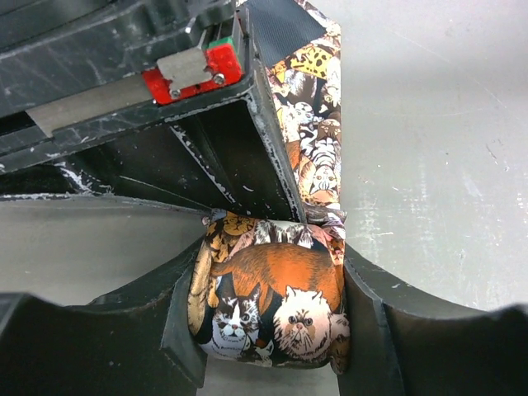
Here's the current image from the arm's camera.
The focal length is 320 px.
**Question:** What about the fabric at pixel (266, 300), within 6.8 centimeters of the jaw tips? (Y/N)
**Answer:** Y

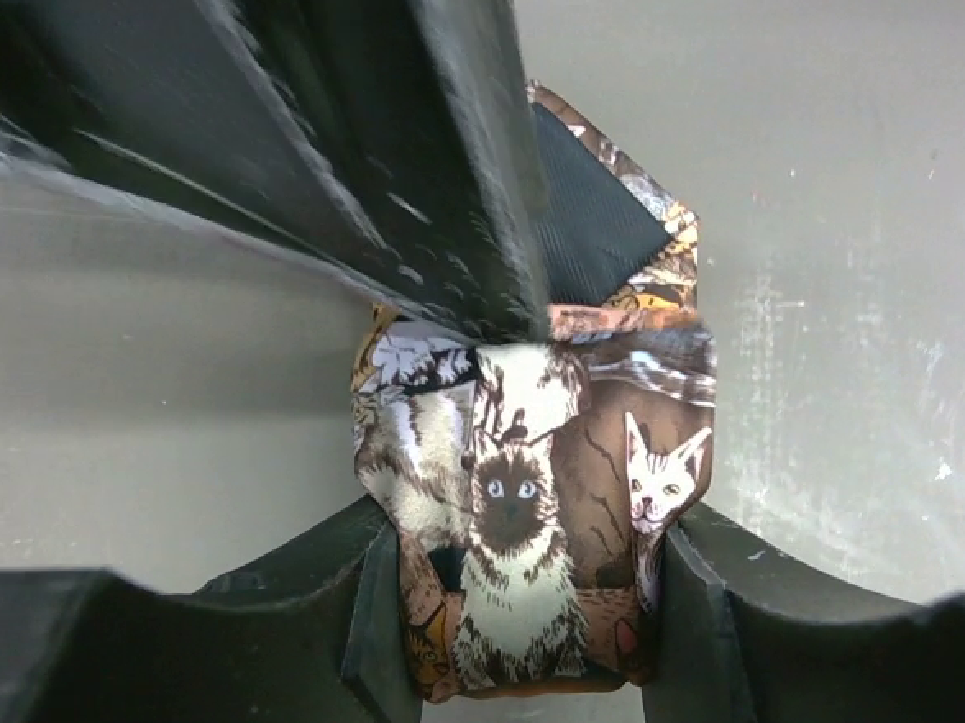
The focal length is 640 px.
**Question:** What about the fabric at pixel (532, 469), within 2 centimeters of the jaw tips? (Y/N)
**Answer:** N

